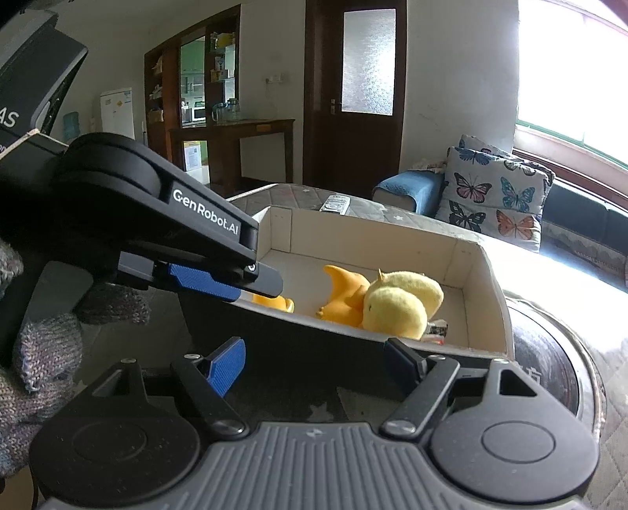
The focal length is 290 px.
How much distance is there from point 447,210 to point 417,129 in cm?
68.8

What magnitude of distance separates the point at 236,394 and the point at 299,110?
2347 millimetres

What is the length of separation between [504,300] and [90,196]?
10.70 inches

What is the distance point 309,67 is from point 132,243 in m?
2.39

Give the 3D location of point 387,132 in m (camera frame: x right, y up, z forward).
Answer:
(0.551, 1.024, 1.928)

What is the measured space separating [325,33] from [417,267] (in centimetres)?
241.5

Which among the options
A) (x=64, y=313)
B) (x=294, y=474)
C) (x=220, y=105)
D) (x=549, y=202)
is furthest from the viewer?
(x=220, y=105)

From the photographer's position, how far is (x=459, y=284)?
32.4cm

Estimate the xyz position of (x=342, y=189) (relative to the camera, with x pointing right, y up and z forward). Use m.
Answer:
(0.239, 0.671, 2.333)

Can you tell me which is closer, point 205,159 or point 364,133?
point 364,133

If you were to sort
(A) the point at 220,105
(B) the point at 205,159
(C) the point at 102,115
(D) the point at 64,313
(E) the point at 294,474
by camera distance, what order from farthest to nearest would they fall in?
1. (B) the point at 205,159
2. (C) the point at 102,115
3. (A) the point at 220,105
4. (D) the point at 64,313
5. (E) the point at 294,474

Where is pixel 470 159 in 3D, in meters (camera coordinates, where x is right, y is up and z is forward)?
(0.822, 0.587, 1.289)

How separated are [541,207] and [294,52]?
6.852 ft

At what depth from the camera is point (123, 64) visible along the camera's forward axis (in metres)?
2.58

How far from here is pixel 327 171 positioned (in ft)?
7.83

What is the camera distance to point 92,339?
243 mm

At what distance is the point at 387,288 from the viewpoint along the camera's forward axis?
0.21 m

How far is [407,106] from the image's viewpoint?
1627 millimetres

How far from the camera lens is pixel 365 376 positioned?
20.1cm

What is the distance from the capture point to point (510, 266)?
39.6 cm

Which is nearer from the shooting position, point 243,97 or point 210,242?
point 210,242

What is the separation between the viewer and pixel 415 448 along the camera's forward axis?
1.91 inches

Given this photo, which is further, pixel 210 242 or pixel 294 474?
pixel 210 242
